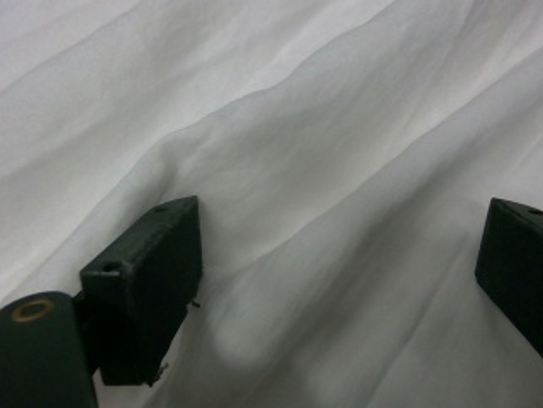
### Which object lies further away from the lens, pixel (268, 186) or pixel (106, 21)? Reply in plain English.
Pixel (106, 21) is the farther one.

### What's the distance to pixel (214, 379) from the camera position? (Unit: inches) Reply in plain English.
It's roughly 4.2 inches from the lens.

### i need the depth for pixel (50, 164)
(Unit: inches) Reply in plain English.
About 5.5 inches.

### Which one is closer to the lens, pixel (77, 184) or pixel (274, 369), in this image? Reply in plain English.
Pretty sure it's pixel (274, 369).

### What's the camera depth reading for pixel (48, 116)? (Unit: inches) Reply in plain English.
5.7 inches or so.

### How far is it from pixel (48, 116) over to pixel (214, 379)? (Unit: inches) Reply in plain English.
Approximately 4.5 inches.

